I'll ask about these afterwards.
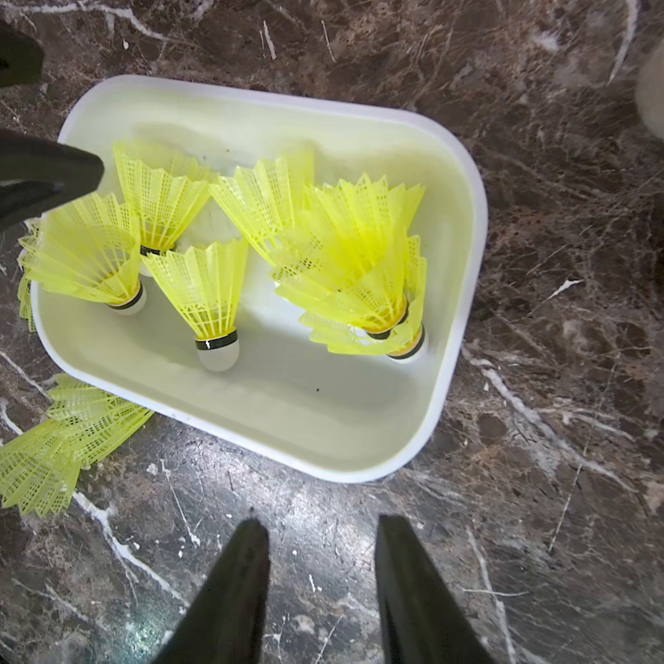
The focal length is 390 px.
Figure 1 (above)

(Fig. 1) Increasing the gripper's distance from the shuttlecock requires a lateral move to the right.
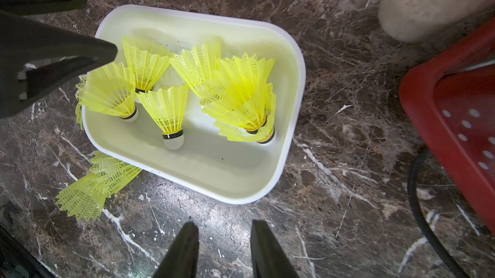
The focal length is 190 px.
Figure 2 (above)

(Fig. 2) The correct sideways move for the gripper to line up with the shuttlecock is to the left.
